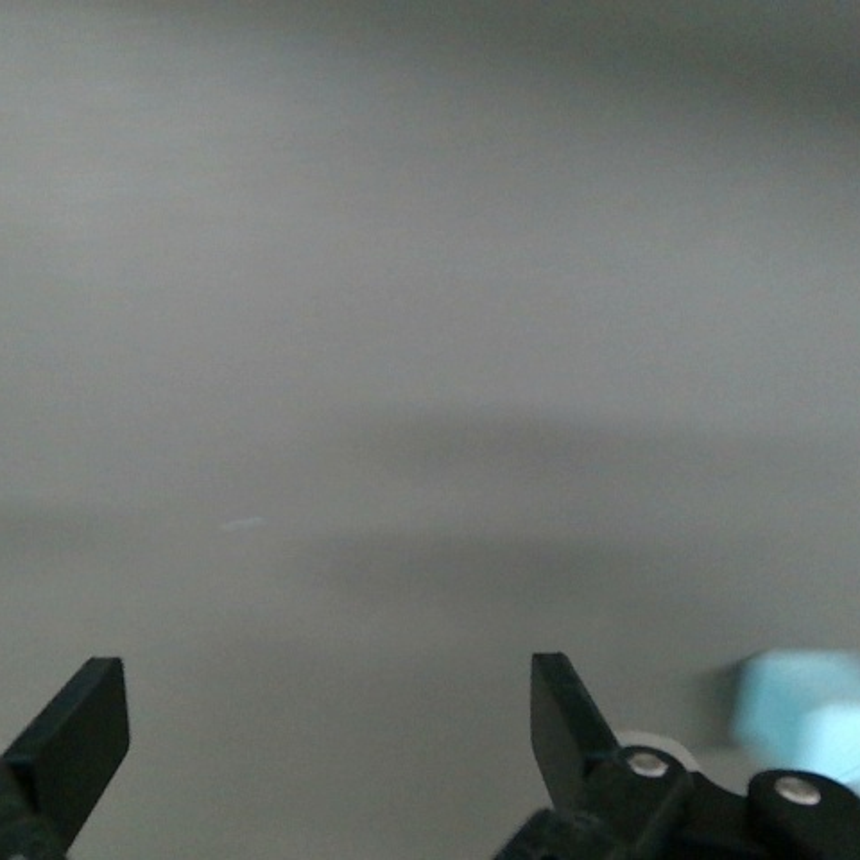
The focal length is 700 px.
How far up or down in the gripper frame must the TCP shift to be aligned with the blue block in cm?
Answer:
12.1 cm down
Relative to the gripper, is the blue block on the left?
Answer:
no
Work out how far the blue block is from the camera's viewpoint. Report lengths in cm.
Answer:
40.6 cm
